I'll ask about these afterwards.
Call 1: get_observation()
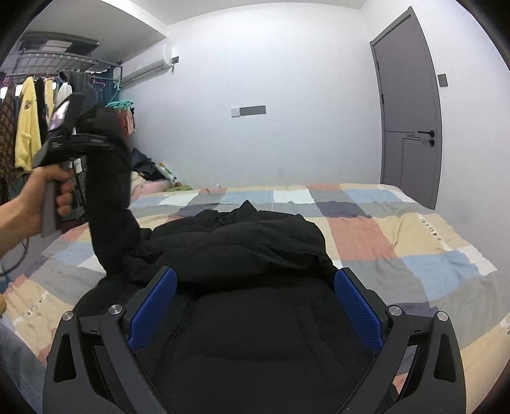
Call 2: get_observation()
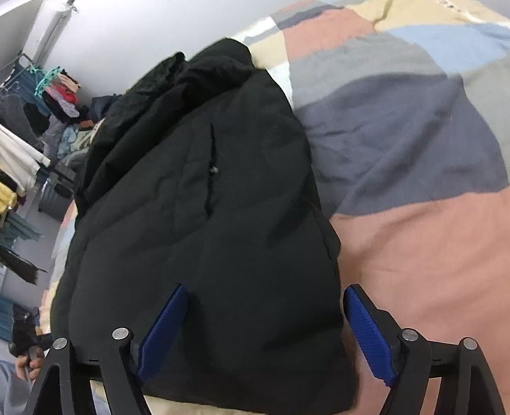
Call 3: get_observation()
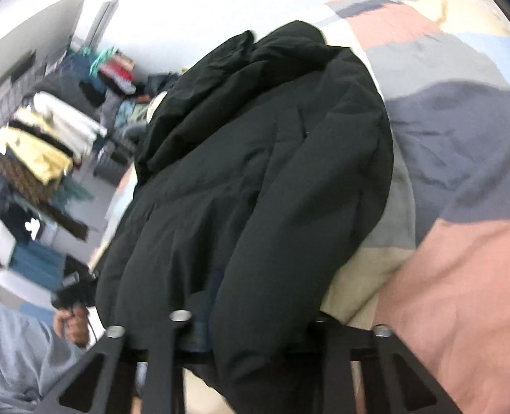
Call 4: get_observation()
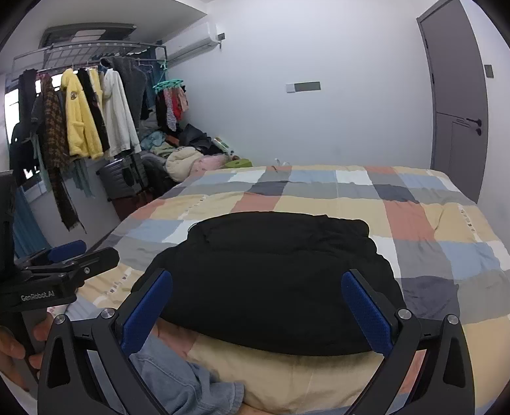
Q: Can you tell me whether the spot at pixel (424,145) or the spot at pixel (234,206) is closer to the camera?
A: The spot at pixel (234,206) is nearer.
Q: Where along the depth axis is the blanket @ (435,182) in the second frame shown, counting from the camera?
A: I'd say 0.121 m.
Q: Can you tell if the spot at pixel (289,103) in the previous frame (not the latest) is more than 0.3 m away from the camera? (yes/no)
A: no
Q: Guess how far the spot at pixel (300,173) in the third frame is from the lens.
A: The depth is 0.105 m.
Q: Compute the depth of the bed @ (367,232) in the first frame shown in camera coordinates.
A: Roughly 0.537 m from the viewpoint.
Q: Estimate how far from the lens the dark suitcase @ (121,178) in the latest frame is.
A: 1.773 m from the camera.
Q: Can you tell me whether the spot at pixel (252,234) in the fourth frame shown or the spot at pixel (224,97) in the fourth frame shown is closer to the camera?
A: The spot at pixel (252,234) in the fourth frame shown is the nearer one.
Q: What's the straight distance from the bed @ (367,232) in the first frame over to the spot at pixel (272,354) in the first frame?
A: The distance is about 0.480 m.
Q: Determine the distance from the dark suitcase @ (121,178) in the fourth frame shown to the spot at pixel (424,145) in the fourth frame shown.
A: About 3.202 m apart.
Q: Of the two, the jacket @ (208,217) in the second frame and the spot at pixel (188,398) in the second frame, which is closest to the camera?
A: It looks like the spot at pixel (188,398) in the second frame is nearer.
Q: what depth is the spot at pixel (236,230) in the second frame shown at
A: Roughly 0.130 m.
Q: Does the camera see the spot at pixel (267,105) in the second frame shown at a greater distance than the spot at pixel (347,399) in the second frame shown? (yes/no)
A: yes
